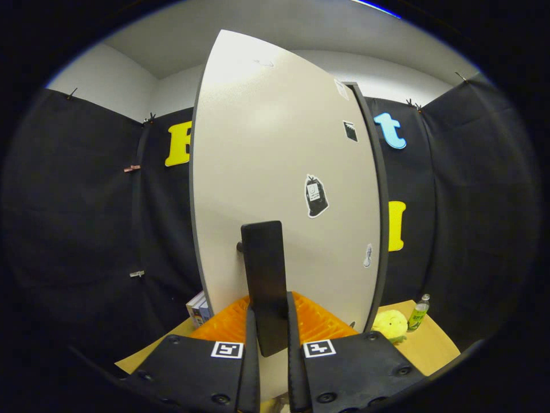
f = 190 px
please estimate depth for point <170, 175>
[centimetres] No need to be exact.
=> Close to 87 cm.
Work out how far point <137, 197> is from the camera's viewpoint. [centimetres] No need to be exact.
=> Roughly 85 cm from the viewpoint.
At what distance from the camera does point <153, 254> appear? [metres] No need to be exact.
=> Looks like 0.86 m.
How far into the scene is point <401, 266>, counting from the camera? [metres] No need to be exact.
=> Roughly 0.86 m.
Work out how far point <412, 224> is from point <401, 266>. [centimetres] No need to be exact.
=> My estimate is 29 cm.
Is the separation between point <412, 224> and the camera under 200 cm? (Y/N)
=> Y
